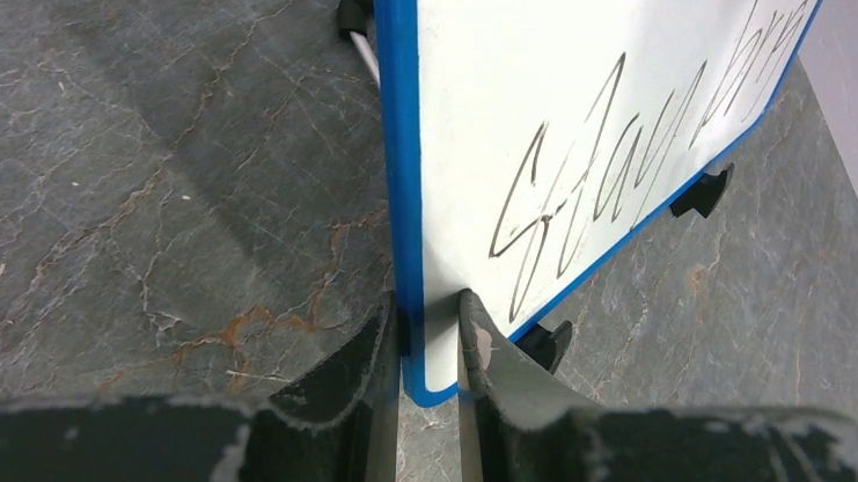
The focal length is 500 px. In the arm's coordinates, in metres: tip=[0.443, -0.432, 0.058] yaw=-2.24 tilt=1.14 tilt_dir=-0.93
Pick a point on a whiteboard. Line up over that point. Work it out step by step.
Whiteboard: pixel (581, 78)
Going straight down, the gripper lands at: (370, 312)
Offset right in the image: about 0.020 m
Offset up in the image: about 0.057 m
Image right, in the arm's axes = (cos(yaw), sin(yaw)) = (cos(-2.24), sin(-2.24)) = (-0.620, -0.784)
Image up, in the arm's axes = (-sin(yaw), cos(yaw)) = (0.784, -0.620)
Move = offset right * image right + offset up * image up = 0.020 * (-0.620, -0.784) + 0.057 * (0.784, -0.620) = (0.032, -0.051) m
New position = tip + move = (0.443, -0.432) + (0.032, -0.051) = (0.475, -0.483) m
Distance to move = sqrt(0.032^2 + (-0.051)^2) = 0.060 m
Lined up already (within 0.02 m)? 0.060 >= 0.02, so no
